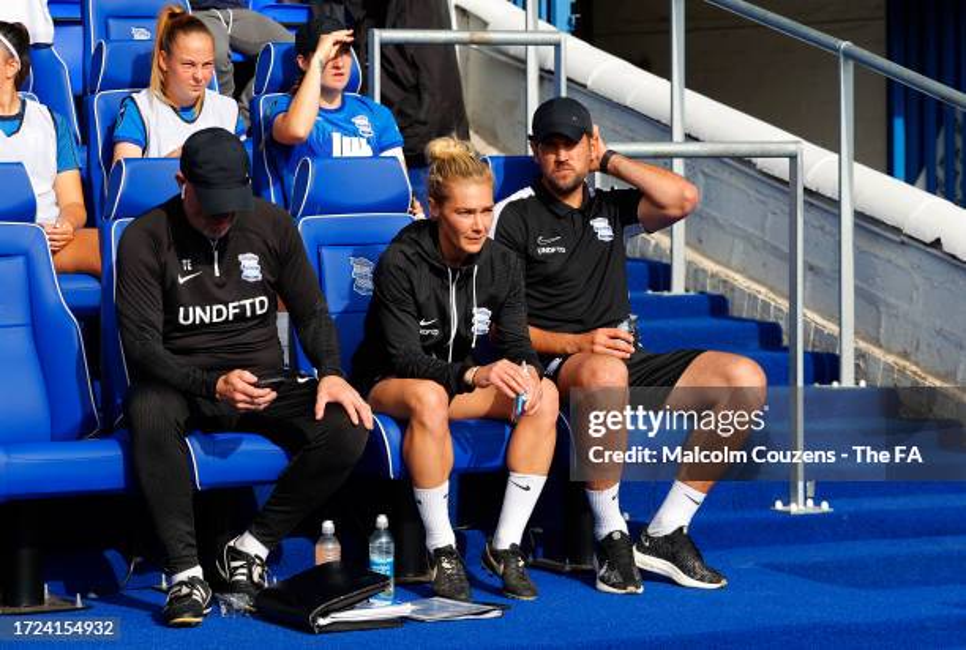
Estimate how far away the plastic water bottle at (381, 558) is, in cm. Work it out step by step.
Endpoints: (381, 514), (381, 603)
True size ≈ 22.9 cm
Size in pixels = 603 − 514 = 89 px
Focal length ≈ 3970 px
Depth = focal length × true size ÷ size in pixels = 3970 × 22.9 ÷ 89 = 1021.5 cm
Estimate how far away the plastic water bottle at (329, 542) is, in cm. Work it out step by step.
Endpoints: (327, 519), (327, 563)
True size ≈ 11.2 cm
Size in pixels = 563 − 519 = 44 px
Depth = focal length × true size ÷ size in pixels = 3970 × 11.2 ÷ 44 = 1010.5 cm
